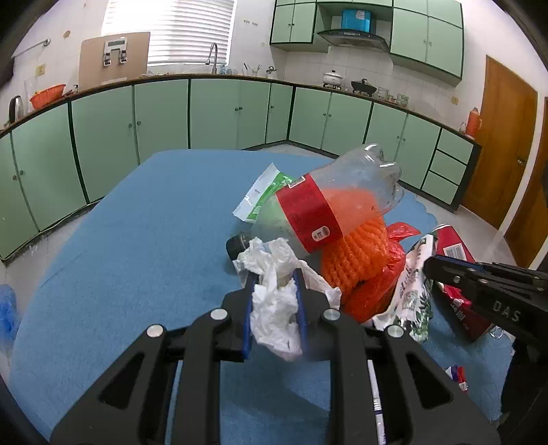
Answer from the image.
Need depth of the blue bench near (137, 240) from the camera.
about 20.3 cm
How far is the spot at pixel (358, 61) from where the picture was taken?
about 191.1 cm
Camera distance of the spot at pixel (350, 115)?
about 189.4 cm
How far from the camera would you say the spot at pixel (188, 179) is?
about 33.1 cm
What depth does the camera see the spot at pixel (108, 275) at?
about 15.7 cm
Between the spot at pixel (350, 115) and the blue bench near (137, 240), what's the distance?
about 226.4 cm
